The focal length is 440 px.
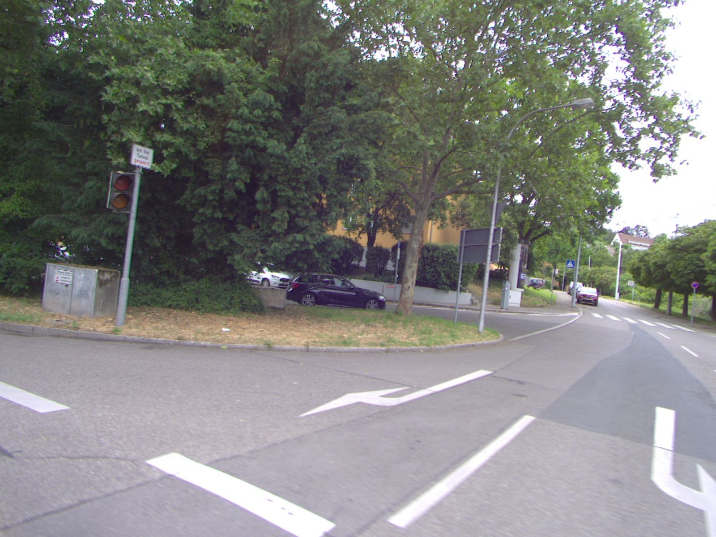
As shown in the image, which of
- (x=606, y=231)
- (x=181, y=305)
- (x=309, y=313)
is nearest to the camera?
(x=181, y=305)

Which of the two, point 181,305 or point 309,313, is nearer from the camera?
point 181,305

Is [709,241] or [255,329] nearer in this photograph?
[255,329]

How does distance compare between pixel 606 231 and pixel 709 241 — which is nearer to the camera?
pixel 709 241

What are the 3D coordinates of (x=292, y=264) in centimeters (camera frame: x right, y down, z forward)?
(-171, -11, 1176)

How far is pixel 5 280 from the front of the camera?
12126 mm

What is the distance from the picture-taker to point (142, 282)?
38.8 ft

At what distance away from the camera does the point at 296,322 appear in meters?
12.0

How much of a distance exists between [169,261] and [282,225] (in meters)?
3.80

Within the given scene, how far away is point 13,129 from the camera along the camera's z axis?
11427 millimetres

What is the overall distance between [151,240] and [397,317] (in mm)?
7635

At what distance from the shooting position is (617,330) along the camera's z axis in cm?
2009

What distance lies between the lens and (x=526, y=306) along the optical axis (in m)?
30.0

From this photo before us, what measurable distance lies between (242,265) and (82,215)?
3.88 metres

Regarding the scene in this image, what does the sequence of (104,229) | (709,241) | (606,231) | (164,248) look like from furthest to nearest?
1. (606,231)
2. (709,241)
3. (164,248)
4. (104,229)

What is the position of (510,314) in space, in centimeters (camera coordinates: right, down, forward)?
(852, 249, 2407)

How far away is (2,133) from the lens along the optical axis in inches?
456

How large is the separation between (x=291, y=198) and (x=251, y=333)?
3.07 m

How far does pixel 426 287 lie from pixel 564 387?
20.6m

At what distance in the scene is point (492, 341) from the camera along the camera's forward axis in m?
12.6

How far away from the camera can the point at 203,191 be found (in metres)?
10.2

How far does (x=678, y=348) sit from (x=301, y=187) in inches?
575

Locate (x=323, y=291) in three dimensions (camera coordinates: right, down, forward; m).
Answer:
(-1.36, 0.90, 17.92)
